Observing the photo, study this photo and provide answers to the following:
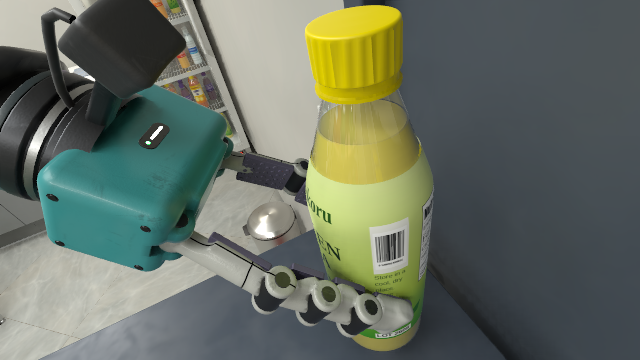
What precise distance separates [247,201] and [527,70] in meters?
2.206

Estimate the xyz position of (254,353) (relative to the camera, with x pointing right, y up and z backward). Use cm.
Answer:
(-5.6, -14.9, -26.9)

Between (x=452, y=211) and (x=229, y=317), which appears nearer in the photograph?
(x=452, y=211)

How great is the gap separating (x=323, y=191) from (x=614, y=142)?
12.4cm

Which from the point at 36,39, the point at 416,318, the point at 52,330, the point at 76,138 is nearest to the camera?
the point at 76,138

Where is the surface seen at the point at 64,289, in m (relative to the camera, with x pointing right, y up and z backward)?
(-1.587, -0.680, -1.943)

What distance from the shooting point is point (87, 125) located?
12.7cm

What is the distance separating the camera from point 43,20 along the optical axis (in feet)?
0.321

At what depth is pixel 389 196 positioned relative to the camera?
0.126m

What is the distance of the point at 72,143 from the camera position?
0.125 m

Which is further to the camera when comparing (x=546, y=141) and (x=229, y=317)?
(x=229, y=317)

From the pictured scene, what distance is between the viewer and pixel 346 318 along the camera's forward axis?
0.513ft

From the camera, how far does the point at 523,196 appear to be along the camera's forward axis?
7.36 inches

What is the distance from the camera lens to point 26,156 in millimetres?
125

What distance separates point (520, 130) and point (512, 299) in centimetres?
13.9

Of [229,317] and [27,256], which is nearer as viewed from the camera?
[229,317]

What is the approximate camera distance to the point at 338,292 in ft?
0.505

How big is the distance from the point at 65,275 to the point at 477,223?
2.583 meters

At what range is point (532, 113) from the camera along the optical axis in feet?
0.525

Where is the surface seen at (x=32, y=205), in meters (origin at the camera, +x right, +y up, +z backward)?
(-2.012, -0.178, -2.190)

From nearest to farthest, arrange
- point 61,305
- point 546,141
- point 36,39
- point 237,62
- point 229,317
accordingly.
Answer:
1. point 546,141
2. point 229,317
3. point 237,62
4. point 61,305
5. point 36,39

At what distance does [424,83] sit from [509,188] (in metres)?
0.093

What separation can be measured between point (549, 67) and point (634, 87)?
3.3 cm
